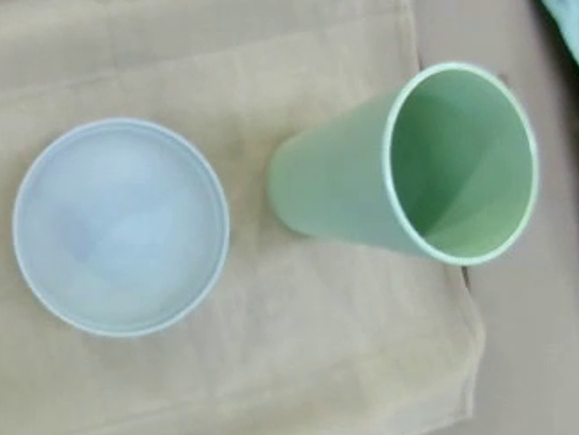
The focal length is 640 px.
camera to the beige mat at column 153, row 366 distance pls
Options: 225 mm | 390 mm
390 mm
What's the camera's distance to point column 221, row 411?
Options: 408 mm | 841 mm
408 mm
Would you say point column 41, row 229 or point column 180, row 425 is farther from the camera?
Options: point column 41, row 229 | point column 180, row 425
point column 180, row 425
